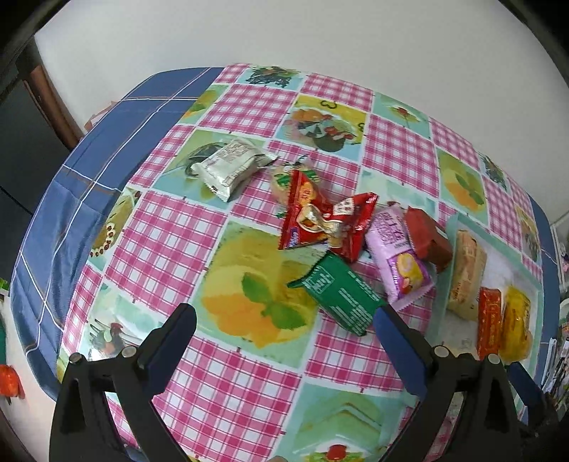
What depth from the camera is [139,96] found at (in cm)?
34.6

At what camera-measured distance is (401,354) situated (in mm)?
75

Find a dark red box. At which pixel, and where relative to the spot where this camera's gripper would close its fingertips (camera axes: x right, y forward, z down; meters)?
[426, 238], offset (0.130, 0.037, -0.040)

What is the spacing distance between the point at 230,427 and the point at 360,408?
12.2 cm

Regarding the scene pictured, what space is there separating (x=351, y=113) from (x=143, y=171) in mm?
324

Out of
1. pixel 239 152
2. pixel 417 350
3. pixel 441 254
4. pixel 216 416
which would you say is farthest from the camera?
pixel 239 152

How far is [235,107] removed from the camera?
0.960 ft

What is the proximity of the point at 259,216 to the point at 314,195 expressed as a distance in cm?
7.1

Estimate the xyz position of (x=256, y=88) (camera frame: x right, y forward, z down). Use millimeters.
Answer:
(-48, 308, -271)

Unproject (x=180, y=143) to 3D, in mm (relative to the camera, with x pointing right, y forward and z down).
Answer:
(-151, 269, -148)

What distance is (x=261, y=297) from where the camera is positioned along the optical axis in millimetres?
196

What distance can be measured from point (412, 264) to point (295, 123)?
24.1 centimetres

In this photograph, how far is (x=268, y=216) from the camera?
22.7 centimetres

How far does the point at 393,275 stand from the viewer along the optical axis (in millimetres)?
178

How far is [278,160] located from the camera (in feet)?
0.845

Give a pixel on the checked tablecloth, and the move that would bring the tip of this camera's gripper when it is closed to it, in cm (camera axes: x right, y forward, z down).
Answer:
[227, 248], offset (-5.5, 8.2, -3.0)

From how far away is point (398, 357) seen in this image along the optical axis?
7.7cm

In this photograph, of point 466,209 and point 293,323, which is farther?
point 466,209

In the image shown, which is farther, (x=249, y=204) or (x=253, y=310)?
(x=249, y=204)
